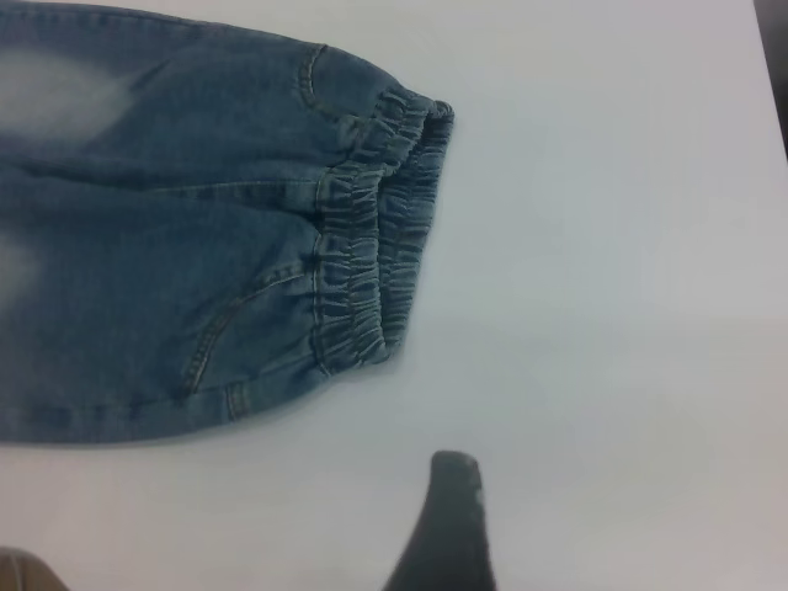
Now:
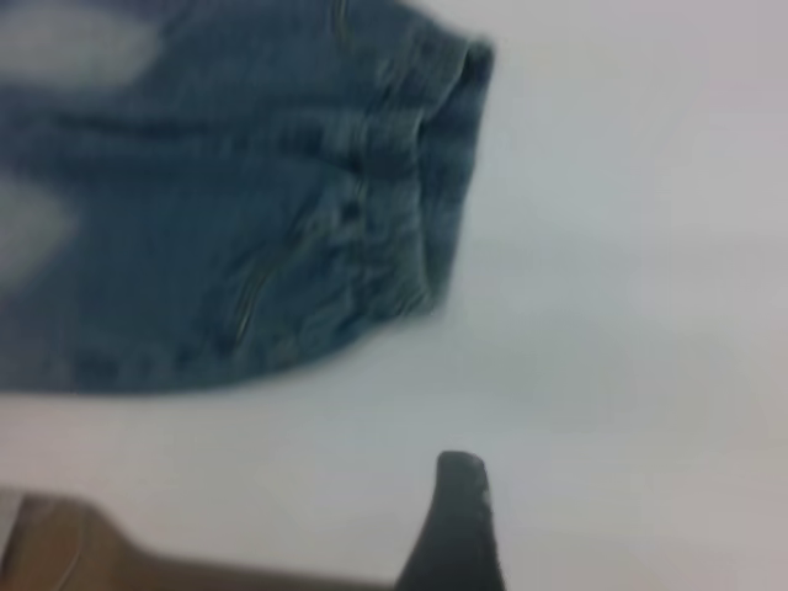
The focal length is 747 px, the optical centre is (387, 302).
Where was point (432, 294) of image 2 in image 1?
[388, 345]
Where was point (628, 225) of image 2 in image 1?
[579, 281]
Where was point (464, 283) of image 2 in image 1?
[421, 335]
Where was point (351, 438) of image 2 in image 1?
[304, 489]
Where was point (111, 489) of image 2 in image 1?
[58, 539]
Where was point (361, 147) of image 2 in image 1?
[323, 202]
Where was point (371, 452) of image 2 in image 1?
[323, 503]
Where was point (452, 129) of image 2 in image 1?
[412, 186]
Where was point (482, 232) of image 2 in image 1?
[439, 285]
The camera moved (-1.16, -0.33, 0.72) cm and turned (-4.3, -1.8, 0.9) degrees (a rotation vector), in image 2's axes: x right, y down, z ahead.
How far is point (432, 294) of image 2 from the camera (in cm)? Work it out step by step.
Same point in image 1: (388, 345)
Lens distortion: small
With the camera's turn undone = (388, 345) rotated by (4.3, 1.8, -0.9) degrees = (412, 289)
Disparity in x = 412 - 432 = -20 px
Pixels from centre = 412 - 387 = 25 px
Depth = (focal length × move right - pixels from centre × move ahead) / disparity = (747 × (-1.16) - 25 × 0.72) / (-20) = (-866.52 - 18) / (-20) = -884.52 / (-20) = 44.2 cm
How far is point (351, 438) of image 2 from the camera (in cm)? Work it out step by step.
Same point in image 1: (304, 489)
Lens distortion: small
With the camera's turn undone = (304, 489) rotated by (4.3, 1.8, -0.9) degrees = (331, 431)
Disparity in x = 331 - 351 = -20 px
Pixels from centre = 331 - 387 = -56 px
Depth = (focal length × move right - pixels from centre × move ahead) / disparity = (747 × (-1.16) - (-56) × 0.72) / (-20) = (-866.52 - (-40.32)) / (-20) = -826.2 / (-20) = 41.3 cm
